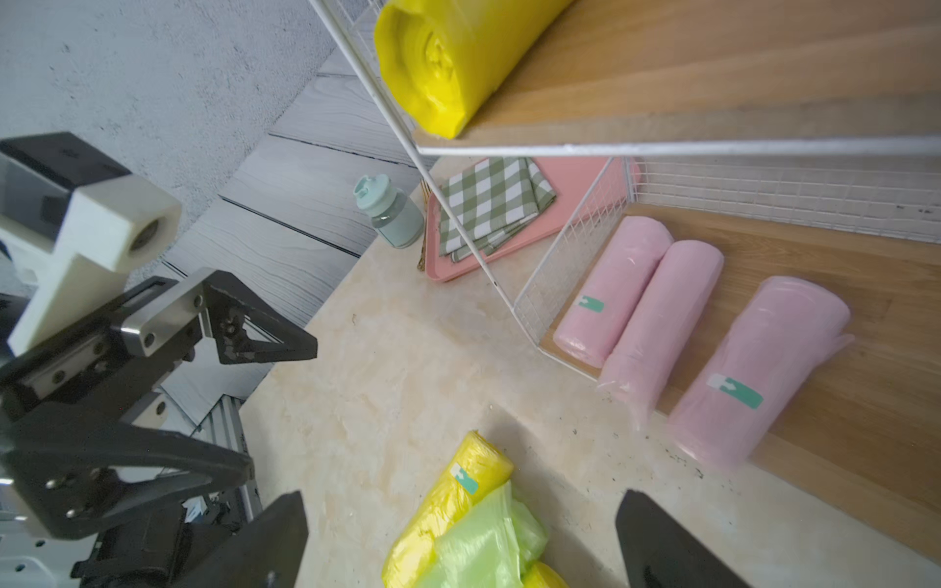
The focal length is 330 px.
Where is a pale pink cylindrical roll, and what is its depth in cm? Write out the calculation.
Pixel: (596, 317)
Endpoints: (573, 357), (655, 220)
Apparent size = √((655 - 573)² + (357 - 220)²) = 160 px
True size ≈ 13.3 cm
Distance from the camera = focal length · true size / apparent size = 330 · 13.3 / 160 = 27.4 cm
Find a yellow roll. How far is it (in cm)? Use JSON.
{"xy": [449, 45], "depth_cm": 11.2}
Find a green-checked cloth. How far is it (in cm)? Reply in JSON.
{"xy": [498, 194], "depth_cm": 48.6}
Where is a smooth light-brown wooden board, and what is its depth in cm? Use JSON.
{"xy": [851, 444], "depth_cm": 20.4}
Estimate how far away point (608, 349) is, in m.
0.271
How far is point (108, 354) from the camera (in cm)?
16.2
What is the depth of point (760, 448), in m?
0.224
